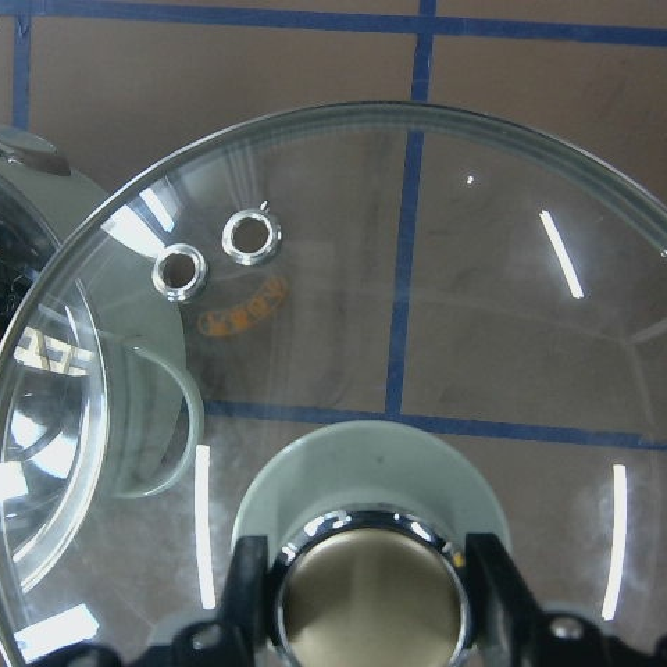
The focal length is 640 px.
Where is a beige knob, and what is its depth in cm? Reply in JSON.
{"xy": [371, 598], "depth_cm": 13.0}
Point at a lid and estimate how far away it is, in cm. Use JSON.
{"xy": [402, 311], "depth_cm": 38.2}
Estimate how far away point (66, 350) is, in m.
0.221
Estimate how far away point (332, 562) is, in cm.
13.1
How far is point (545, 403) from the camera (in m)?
0.386
